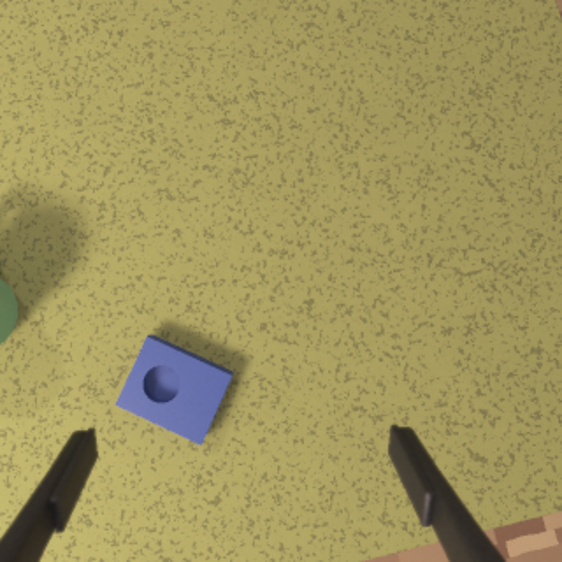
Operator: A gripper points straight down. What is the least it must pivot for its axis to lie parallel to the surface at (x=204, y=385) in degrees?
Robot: 90
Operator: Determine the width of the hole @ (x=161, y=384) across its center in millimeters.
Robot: 37
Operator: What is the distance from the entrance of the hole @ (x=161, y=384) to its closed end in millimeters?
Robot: 13
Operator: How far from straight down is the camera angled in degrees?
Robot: 4
